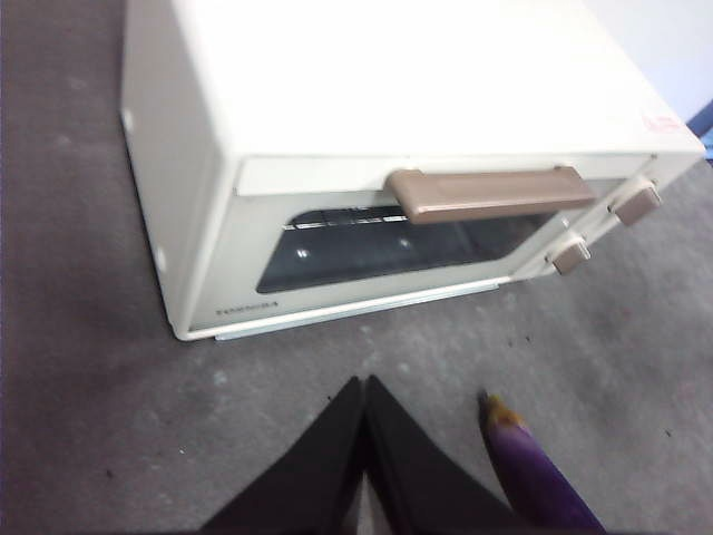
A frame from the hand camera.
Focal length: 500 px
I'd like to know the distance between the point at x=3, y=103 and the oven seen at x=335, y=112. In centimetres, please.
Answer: The straight-line distance between the point at x=3, y=103 and the oven seen at x=335, y=112 is 33.8 centimeters.
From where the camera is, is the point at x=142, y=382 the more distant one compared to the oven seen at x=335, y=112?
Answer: Yes.
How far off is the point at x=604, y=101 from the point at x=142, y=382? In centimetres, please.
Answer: The point at x=604, y=101 lies at a distance from the point at x=142, y=382 of about 36.0 centimeters.
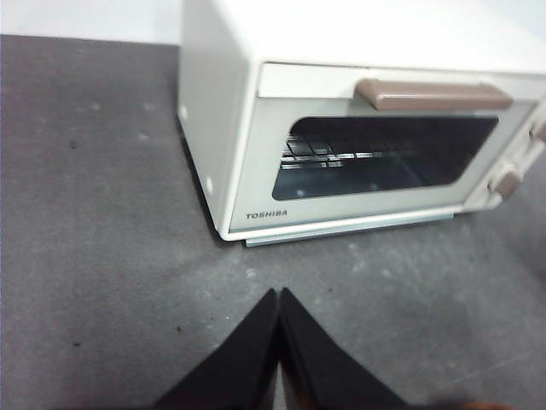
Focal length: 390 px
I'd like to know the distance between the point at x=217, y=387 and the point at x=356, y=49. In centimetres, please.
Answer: The straight-line distance between the point at x=217, y=387 and the point at x=356, y=49 is 25.2 centimeters.
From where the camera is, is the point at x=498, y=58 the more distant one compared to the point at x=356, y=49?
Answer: Yes.
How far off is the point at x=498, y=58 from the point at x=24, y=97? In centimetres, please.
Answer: The point at x=498, y=58 lies at a distance from the point at x=24, y=97 of about 52.9 centimeters.
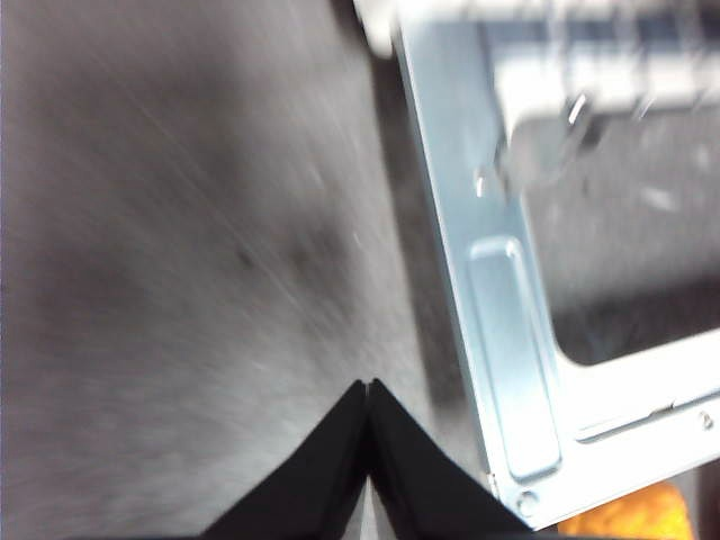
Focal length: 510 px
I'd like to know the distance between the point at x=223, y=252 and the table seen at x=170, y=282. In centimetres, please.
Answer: The straight-line distance between the point at x=223, y=252 and the table seen at x=170, y=282 is 2.1 centimeters.
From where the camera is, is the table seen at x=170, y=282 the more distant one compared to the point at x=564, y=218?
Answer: No.
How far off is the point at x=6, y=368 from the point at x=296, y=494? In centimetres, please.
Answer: The point at x=6, y=368 lies at a distance from the point at x=296, y=494 of about 13.1 centimeters.
